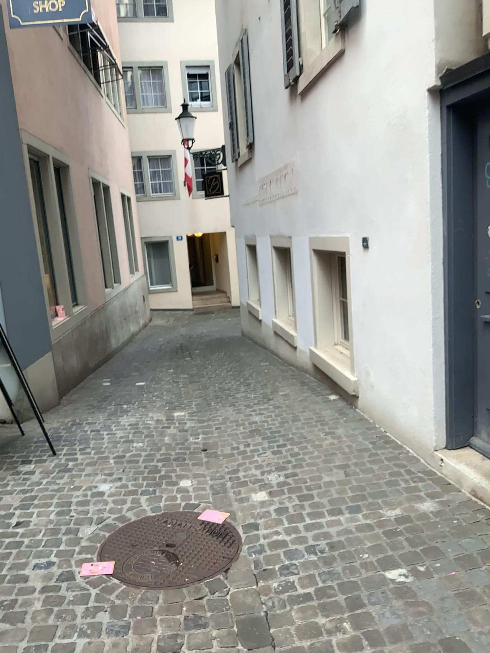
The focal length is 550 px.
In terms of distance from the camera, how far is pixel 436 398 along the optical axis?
321 cm

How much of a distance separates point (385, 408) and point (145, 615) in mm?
2306

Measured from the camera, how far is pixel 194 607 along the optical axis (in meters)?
2.25

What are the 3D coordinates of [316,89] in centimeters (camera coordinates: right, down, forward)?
(66, -208, 494)

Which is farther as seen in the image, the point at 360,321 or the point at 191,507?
the point at 360,321

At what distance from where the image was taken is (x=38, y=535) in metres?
2.83

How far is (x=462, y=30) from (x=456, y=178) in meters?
0.73

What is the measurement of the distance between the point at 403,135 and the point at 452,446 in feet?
6.11

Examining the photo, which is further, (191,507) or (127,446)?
(127,446)

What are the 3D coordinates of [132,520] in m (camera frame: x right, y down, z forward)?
(-0.61, 1.10, 2.98)

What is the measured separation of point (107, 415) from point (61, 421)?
1.29ft

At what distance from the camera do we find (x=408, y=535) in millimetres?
2607

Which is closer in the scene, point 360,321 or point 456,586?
point 456,586

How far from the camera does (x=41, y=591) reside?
7.77 feet

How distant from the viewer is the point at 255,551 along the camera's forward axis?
264cm

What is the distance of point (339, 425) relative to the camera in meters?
4.19

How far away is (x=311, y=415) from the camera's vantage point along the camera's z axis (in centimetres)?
454

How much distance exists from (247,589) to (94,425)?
2.62 meters

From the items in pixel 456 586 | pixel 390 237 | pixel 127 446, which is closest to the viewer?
pixel 456 586

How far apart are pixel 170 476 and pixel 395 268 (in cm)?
199

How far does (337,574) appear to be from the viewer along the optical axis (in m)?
2.39

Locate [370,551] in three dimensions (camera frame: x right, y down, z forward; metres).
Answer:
(0.58, 1.07, 2.53)

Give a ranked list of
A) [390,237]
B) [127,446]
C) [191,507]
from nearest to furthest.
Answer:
1. [191,507]
2. [390,237]
3. [127,446]
